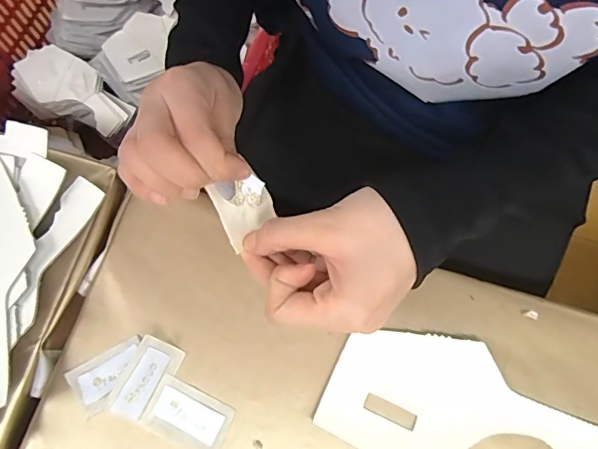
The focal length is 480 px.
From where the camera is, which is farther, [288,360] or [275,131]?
[275,131]

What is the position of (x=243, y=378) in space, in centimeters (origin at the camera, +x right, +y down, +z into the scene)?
(-3.9, 10.6, 32.7)

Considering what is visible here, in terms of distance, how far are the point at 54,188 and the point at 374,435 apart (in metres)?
0.28

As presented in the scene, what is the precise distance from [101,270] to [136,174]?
123 mm

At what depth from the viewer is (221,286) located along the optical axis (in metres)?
0.34

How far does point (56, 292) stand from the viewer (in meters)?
0.33

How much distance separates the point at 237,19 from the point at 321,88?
0.10 m

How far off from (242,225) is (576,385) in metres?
0.25

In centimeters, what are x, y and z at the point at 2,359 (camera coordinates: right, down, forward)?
(-19.1, 8.7, 29.6)

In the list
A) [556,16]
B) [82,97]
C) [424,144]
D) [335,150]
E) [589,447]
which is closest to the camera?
[556,16]

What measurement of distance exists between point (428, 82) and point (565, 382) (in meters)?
0.22

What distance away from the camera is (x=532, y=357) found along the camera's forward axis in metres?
0.33

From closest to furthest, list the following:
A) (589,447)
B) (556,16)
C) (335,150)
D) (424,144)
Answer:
(556,16)
(589,447)
(424,144)
(335,150)

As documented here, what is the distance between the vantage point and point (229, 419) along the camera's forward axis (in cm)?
31.7

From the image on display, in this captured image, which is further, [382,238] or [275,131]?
[275,131]

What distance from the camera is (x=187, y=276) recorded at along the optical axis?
0.35 m

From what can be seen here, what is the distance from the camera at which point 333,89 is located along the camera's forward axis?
419mm

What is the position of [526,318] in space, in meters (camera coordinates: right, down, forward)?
(0.156, 0.064, 0.339)

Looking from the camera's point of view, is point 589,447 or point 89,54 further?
point 89,54

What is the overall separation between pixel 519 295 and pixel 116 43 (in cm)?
64.1

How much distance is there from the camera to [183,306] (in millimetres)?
339

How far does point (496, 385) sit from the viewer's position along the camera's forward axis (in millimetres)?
322

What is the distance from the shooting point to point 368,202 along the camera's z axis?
24.6 centimetres
